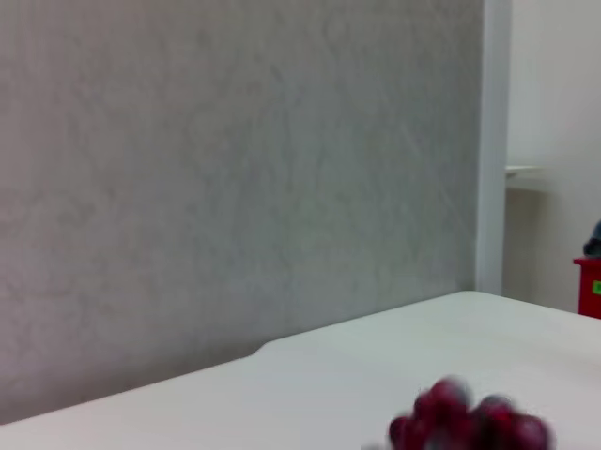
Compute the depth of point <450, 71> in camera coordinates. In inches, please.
around 30.8 in
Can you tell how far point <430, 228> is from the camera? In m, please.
around 0.805 m
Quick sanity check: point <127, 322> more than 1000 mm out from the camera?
no
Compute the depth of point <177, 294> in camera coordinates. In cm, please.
around 59.1 cm
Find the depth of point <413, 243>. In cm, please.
around 78.9 cm
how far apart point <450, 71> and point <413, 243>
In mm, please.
around 239 mm
